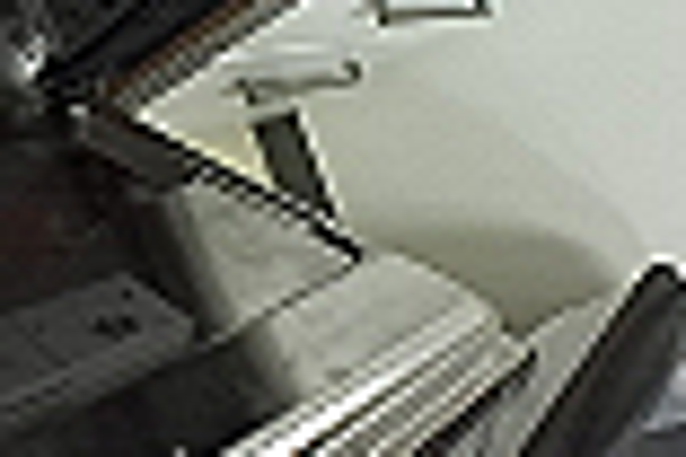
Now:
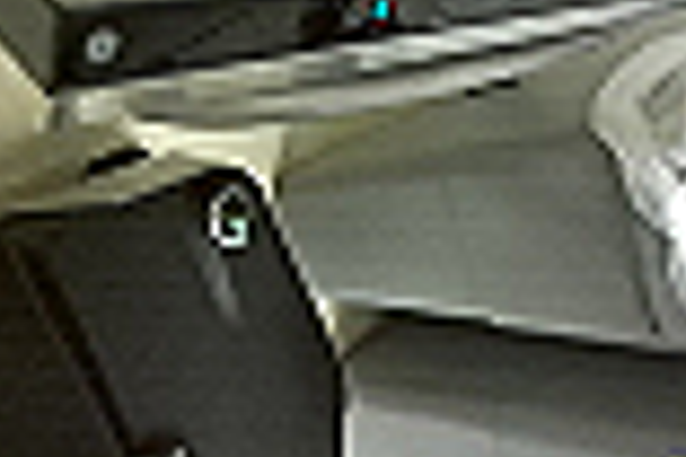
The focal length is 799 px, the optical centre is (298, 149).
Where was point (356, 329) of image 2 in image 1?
out of view
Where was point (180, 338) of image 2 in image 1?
out of view
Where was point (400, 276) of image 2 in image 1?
out of view
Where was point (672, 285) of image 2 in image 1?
out of view
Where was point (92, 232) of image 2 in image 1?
out of view
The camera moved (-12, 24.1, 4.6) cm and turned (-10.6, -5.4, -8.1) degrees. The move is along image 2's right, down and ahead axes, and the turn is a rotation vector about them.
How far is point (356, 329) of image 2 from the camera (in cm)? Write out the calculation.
Match in image 1: out of view, so can't triangulate
Depth by eye: about 123.5 cm
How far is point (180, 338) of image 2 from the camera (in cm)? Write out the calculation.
Match in image 1: out of view, so can't triangulate
Depth by eye: about 69.4 cm
